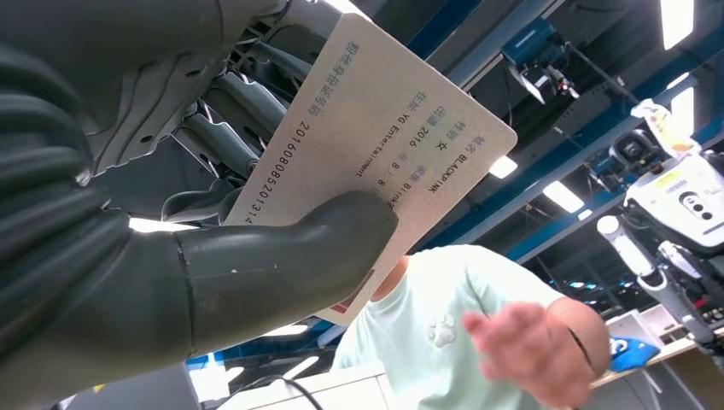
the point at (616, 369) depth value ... 6.7 feet
